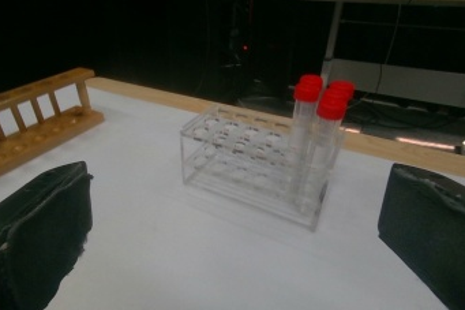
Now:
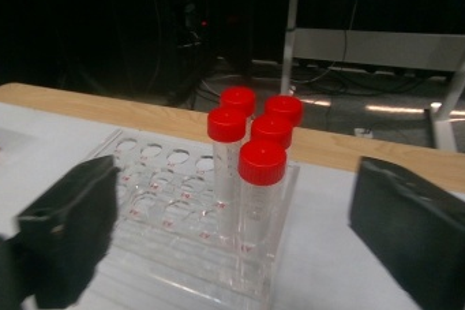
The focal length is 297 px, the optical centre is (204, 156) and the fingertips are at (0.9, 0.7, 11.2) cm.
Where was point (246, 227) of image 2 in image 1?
[314, 153]
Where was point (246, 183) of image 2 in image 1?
[320, 118]
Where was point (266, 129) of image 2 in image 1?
[333, 94]
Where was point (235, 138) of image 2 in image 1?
[312, 100]
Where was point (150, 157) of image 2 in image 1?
[231, 130]
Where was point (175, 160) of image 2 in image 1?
[249, 133]
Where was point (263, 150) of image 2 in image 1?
[333, 102]
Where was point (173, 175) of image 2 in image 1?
[249, 142]
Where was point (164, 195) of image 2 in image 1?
[244, 151]
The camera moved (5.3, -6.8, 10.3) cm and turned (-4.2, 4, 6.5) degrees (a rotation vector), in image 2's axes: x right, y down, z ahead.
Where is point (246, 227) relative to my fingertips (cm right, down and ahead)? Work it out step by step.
Same point in image 1: (314, 153)
Lens distortion: small
With the camera's turn undone = (314, 153) rotated by (4.2, -4, -6.5) degrees = (289, 120)
Disparity in y = 120 − 227 = -107 px
Pixels from centre = 120 − 156 = -36 px
Depth = (focal length × move down − pixels from centre × move ahead) ÷ disparity = (297 × (-6.8) − (-36) × 10.3) ÷ (-107) = (-2019.6 − (-370.8)) ÷ (-107) = -1648.8 ÷ (-107) = 15.4 cm
Right of the camera = (x − centre x) × depth ÷ focal length = (246 − 204) × 15.4 ÷ 297 = 2.2 cm
Down from the camera = (y − centre y) × depth ÷ focal length = (227 − 156) × 15.4 ÷ 297 = 3.7 cm
From the fingertips = (right, down, depth) − fingertips = (2.2, 3.7, 15.4) − (0.9, 0.7, 11.2) = (1.3, 3.0, 4.2) cm
Would closing now pinch that exact spot? no
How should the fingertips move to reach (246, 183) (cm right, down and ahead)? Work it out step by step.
Same point in image 1: (320, 118)
Lens distortion: small
With the camera's turn undone = (320, 118) rotated by (4.2, -4, -6.5) degrees = (292, 85)
Disparity in y = 85 − 183 = -98 px
Pixels from centre = 85 − 156 = -71 px
Depth = (focal length × move down − pixels from centre × move ahead) ÷ disparity = (297 × (-6.8) − (-71) × 10.3) ÷ (-98) = (-2019.6 − (-731.3)) ÷ (-98) = -1288.3 ÷ (-98) = 13.1 cm
Right of the camera = (x − centre x) × depth ÷ focal length = (246 − 204) × 13.1 ÷ 297 = 1.9 cm
Down from the camera = (y − centre y) × depth ÷ focal length = (183 − 156) × 13.1 ÷ 297 = 1.2 cm
From the fingertips = (right, down, depth) − fingertips = (1.9, 1.2, 13.1) − (0.9, 0.7, 11.2) = (1.0, 0.5, 1.9) cm
Would closing now pinch that exact spot? no
